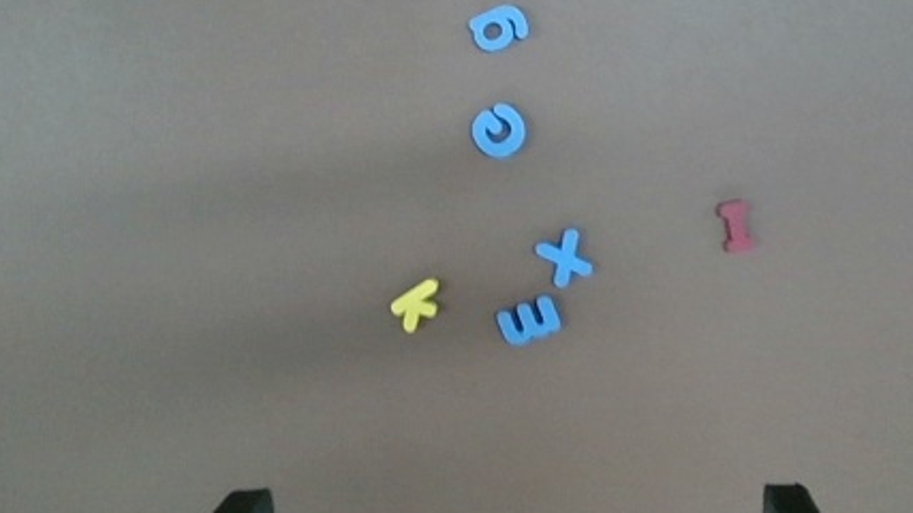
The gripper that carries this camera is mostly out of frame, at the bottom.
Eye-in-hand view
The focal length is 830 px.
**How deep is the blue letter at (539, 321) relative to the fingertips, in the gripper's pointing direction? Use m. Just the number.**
0.363

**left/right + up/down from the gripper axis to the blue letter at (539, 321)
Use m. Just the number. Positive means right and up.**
-0.008, -0.062

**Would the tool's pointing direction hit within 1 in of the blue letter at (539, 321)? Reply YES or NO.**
NO

